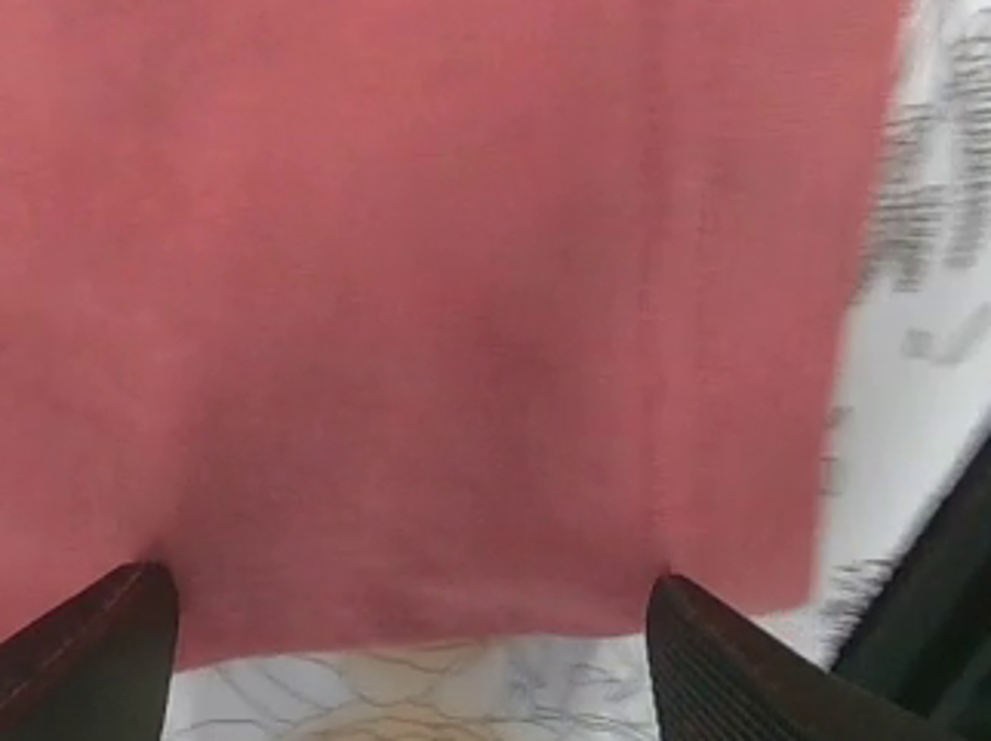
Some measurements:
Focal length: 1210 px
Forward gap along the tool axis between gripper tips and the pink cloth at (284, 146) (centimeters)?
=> ~1.8 cm
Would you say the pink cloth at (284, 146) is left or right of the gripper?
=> Left
